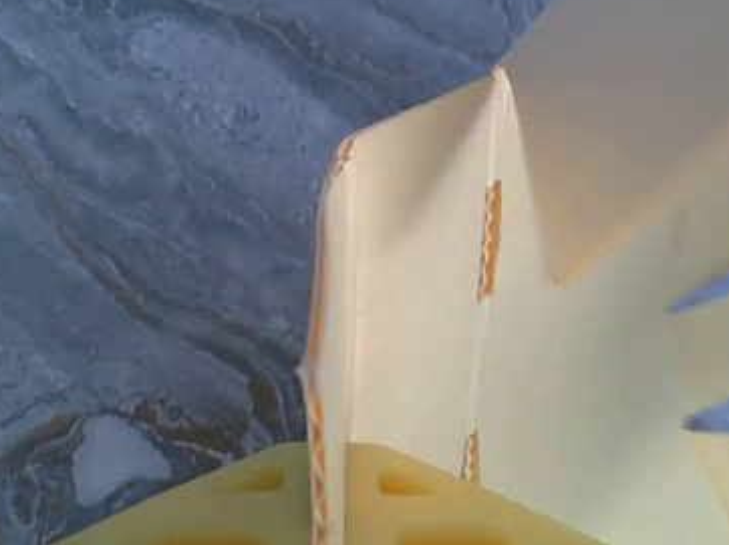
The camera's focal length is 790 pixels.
the point at [91, 389]/the point at [117, 57] farther from lens	the point at [117, 57]
farthest of the point at [407, 507] and the point at [228, 53]	the point at [228, 53]
farther item, the point at [27, 234] vs the point at [299, 483]	the point at [27, 234]
the point at [170, 373] camera range	7.5 inches
3D dist the point at [228, 53] to the point at [27, 234]	3.7 inches
true distance the point at [91, 389] to the point at [170, 373]	0.8 inches
line length the point at [407, 507] to the point at [117, 57]	7.1 inches
